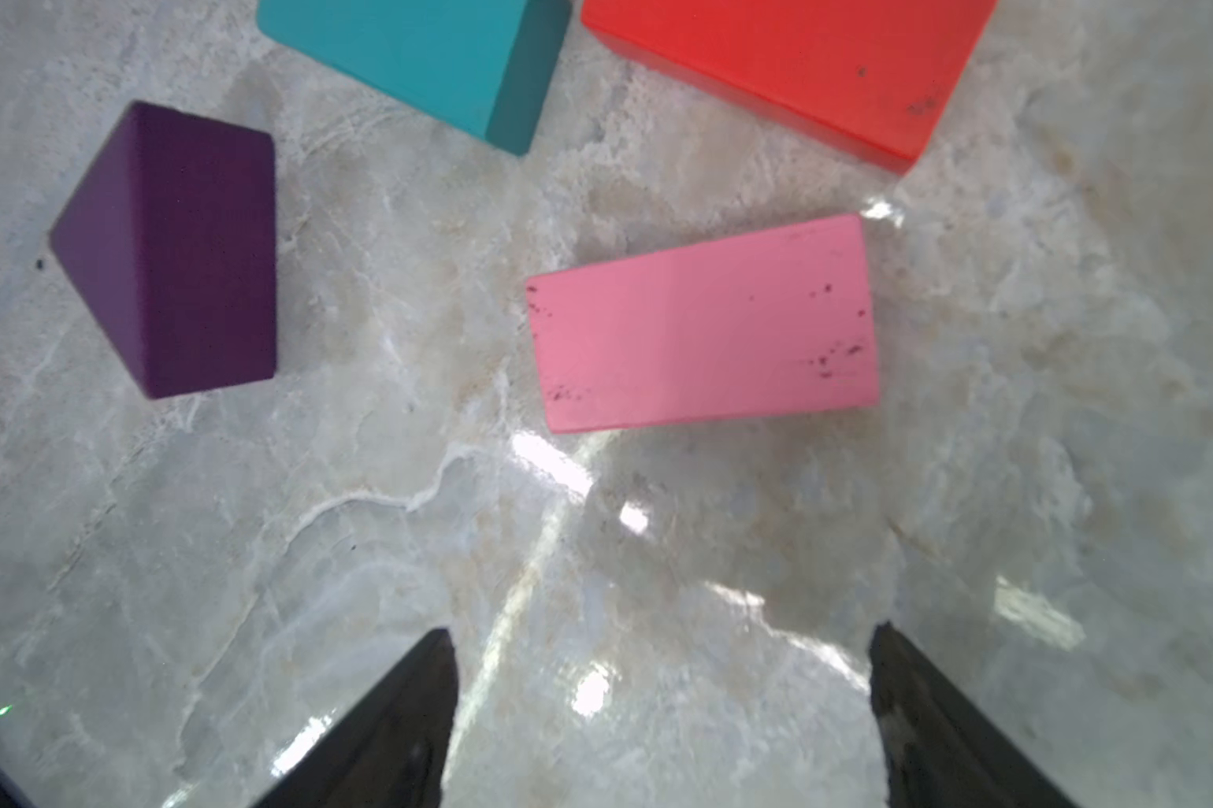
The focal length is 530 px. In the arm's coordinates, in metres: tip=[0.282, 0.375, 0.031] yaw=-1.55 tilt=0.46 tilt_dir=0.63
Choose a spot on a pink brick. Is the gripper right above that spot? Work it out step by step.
Pink brick: at (706, 325)
Where the gripper would land: (699, 598)
Error right in the picture ≈ 0.004 m
Error up in the picture ≈ 0.055 m
Picture right, in the arm's axes = (cos(yaw), sin(yaw)) = (cos(-1.55), sin(-1.55)) = (0.021, -1.000)
Picture up, in the arm's axes = (-sin(yaw), cos(yaw)) = (1.000, 0.021)
Move = error right × picture right + error up × picture up = 0.004 × (0.021, -1.000) + 0.055 × (1.000, 0.021) = (0.055, -0.003) m
New position = tip + move = (0.282, 0.375) + (0.055, -0.003) = (0.337, 0.372) m
Length of the move = √(0.055² + (-0.003)²) = 0.055 m
Lined up (within 0.02 m)? 0.055 ≥ 0.02, so no
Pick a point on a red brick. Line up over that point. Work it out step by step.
Red brick: at (799, 12)
Where the gripper would land: (699, 598)
Error right in the picture ≈ 0.019 m
Error up in the picture ≈ 0.101 m
Picture right, in the arm's axes = (cos(yaw), sin(yaw)) = (cos(-1.55), sin(-1.55)) = (0.021, -1.000)
Picture up, in the arm's axes = (-sin(yaw), cos(yaw)) = (1.000, 0.021)
Move = error right × picture right + error up × picture up = 0.019 × (0.021, -1.000) + 0.101 × (1.000, 0.021) = (0.101, -0.017) m
New position = tip + move = (0.282, 0.375) + (0.101, -0.017) = (0.383, 0.358) m
Length of the move = √(0.101² + (-0.017)²) = 0.102 m
Lined up before moving (within 0.02 m)? 0.102 ≥ 0.02, so no
